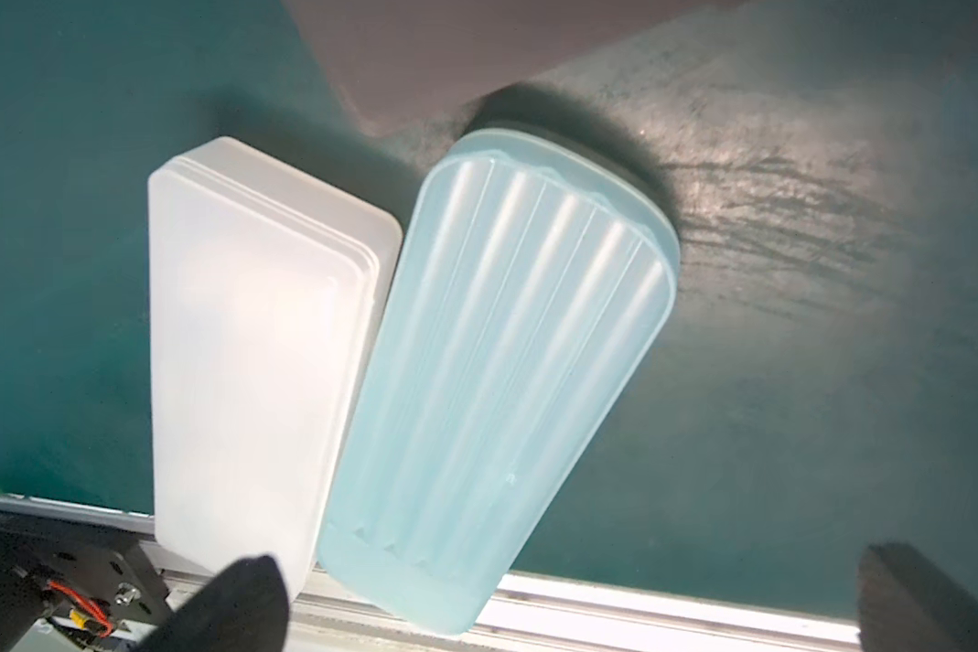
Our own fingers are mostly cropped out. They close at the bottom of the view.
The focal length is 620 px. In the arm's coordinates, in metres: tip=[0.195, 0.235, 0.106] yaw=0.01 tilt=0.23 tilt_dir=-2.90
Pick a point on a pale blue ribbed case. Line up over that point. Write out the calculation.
Pale blue ribbed case: at (533, 289)
Going straight down, the gripper lands at: (631, 304)
Gap right in the picture ~ -0.028 m
Gap up in the picture ~ -0.001 m
Picture right, in the arm's axes = (cos(yaw), sin(yaw)) = (cos(0.01), sin(0.01)) = (1.000, 0.010)
Picture up, in the arm's axes = (-sin(yaw), cos(yaw)) = (-0.010, 1.000)
Move = gap right * picture right + gap up * picture up = -0.028 * (1.000, 0.010) + (-0.001) * (-0.010, 1.000) = (-0.028, -0.001) m
Target = tip + move = (0.195, 0.235) + (-0.028, -0.001) = (0.167, 0.234) m
Length of the move = sqrt((-0.028)**2 + (-0.001)**2) = 0.028 m
Lined up to begin with (within 0.02 m)? 0.028 >= 0.02, so no
